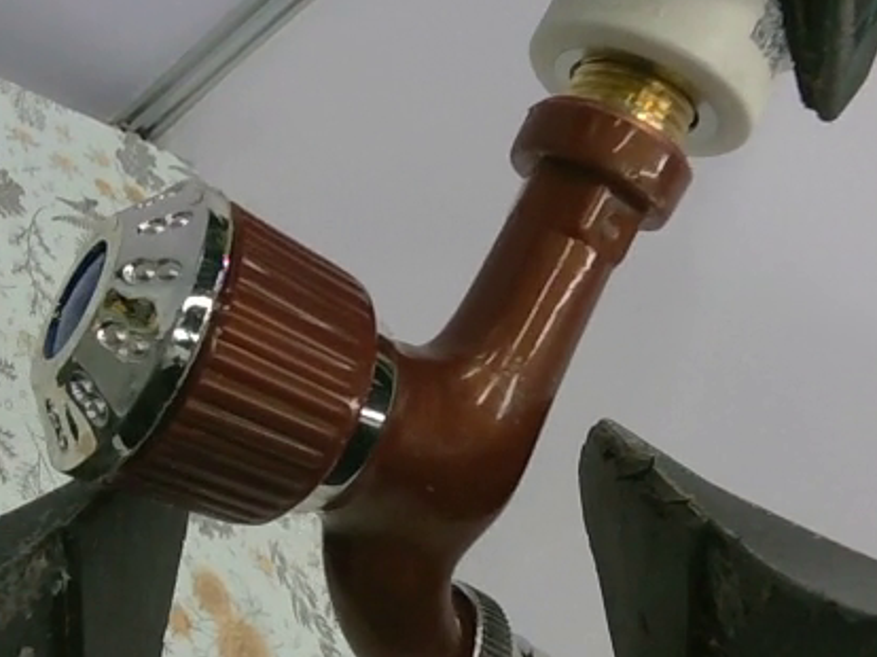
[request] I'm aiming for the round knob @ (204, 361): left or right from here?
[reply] left
